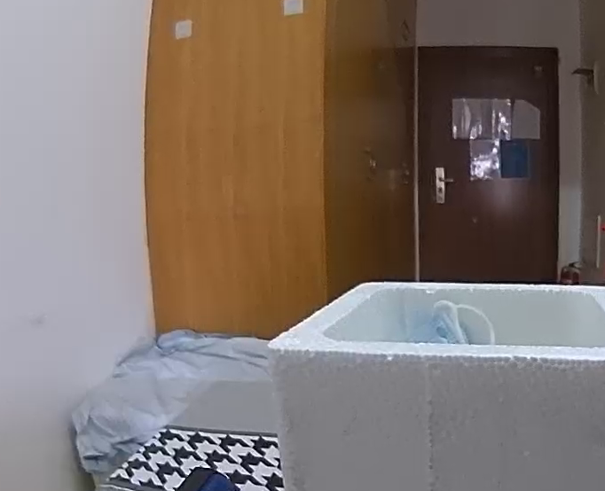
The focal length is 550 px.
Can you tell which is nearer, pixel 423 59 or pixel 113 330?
pixel 113 330

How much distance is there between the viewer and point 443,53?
383.1 cm

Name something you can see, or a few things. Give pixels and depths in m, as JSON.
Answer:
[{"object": "light blue cloth", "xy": [163, 395], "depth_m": 1.314}, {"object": "white foam box", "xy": [469, 466], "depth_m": 0.212}, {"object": "light blue face mask", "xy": [456, 322], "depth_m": 0.361}]

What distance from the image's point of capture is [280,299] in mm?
1615

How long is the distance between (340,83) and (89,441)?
4.140 ft

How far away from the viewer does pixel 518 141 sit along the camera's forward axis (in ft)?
12.198

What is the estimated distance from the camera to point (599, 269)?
3.054m

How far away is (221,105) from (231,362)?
74.7 centimetres

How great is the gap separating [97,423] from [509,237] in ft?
10.824

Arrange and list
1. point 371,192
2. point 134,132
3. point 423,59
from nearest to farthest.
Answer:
point 134,132, point 371,192, point 423,59

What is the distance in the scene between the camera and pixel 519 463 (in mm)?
204

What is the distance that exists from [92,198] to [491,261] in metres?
3.118

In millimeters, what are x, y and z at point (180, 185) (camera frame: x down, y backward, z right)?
(-188, -1676, -386)

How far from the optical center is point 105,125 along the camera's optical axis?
148.9 centimetres

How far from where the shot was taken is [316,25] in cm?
150.7

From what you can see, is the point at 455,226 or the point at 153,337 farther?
the point at 455,226

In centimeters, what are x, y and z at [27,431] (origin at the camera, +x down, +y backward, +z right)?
(39.9, -113.7, -68.6)

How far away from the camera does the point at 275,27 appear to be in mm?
1542
